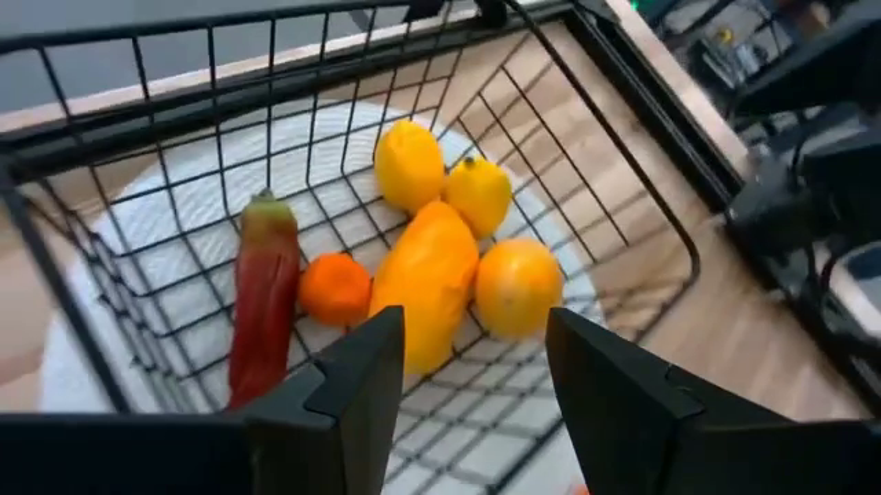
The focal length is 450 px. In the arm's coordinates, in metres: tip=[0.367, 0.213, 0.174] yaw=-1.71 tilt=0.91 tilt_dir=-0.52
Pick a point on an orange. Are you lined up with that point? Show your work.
Orange: at (519, 286)
Spot straight below the gripper: (327, 415)
Gap right in the picture ~ 0.093 m
Gap up in the picture ~ 0.072 m
Picture right, in the arm's axes = (cos(yaw), sin(yaw)) = (cos(-1.71), sin(-1.71)) = (-0.139, -0.990)
Picture up, in the arm's axes = (-sin(yaw), cos(yaw)) = (0.990, -0.139)
Move = gap right * picture right + gap up * picture up = 0.093 * (-0.139, -0.990) + 0.072 * (0.990, -0.139) = (0.058, -0.102) m
Goal = tip + move = (0.367, 0.213) + (0.058, -0.102) = (0.425, 0.111) m
Length of the move = sqrt(0.058**2 + (-0.102)**2) = 0.117 m
Lined up (within 0.02 m)? 0.117 >= 0.02, so no
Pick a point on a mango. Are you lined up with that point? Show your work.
Mango: at (428, 281)
Spot straight below the gripper: (327, 415)
Gap right in the picture ~ 0.040 m
Gap up in the picture ~ 0.071 m
Picture right, in the arm's axes = (cos(yaw), sin(yaw)) = (cos(-1.71), sin(-1.71)) = (-0.139, -0.990)
Picture up, in the arm's axes = (-sin(yaw), cos(yaw)) = (0.990, -0.139)
Move = gap right * picture right + gap up * picture up = 0.040 * (-0.139, -0.990) + 0.071 * (0.990, -0.139) = (0.065, -0.049) m
Goal = tip + move = (0.367, 0.213) + (0.065, -0.049) = (0.432, 0.164) m
Length of the move = sqrt(0.065**2 + (-0.049)**2) = 0.081 m
Lined up (within 0.02 m)? 0.081 >= 0.02, so no
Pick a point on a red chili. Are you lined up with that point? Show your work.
Red chili: at (264, 297)
Spot straight below the gripper: (327, 415)
Gap right in the picture ~ -0.048 m
Gap up in the picture ~ 0.051 m
Picture right, in the arm's axes = (cos(yaw), sin(yaw)) = (cos(-1.71), sin(-1.71)) = (-0.139, -0.990)
Picture up, in the arm's axes = (-sin(yaw), cos(yaw)) = (0.990, -0.139)
Move = gap right * picture right + gap up * picture up = -0.048 * (-0.139, -0.990) + 0.051 * (0.990, -0.139) = (0.057, 0.040) m
Goal = tip + move = (0.367, 0.213) + (0.057, 0.040) = (0.424, 0.253) m
Length of the move = sqrt(0.057**2 + 0.040**2) = 0.070 m
Lined up (within 0.02 m)? 0.070 >= 0.02, so no
